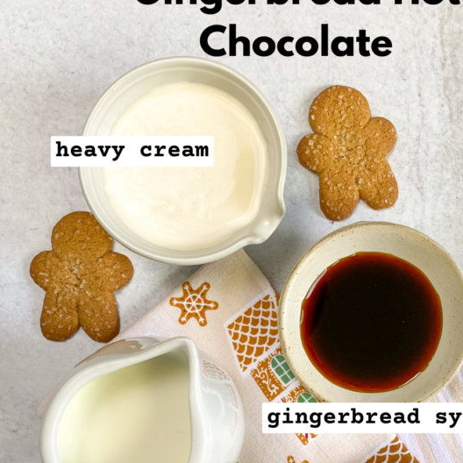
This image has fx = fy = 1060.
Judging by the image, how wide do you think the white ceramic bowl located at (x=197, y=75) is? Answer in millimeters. about 89 millimeters
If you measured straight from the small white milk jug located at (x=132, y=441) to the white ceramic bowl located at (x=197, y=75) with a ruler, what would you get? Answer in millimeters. about 160 millimeters
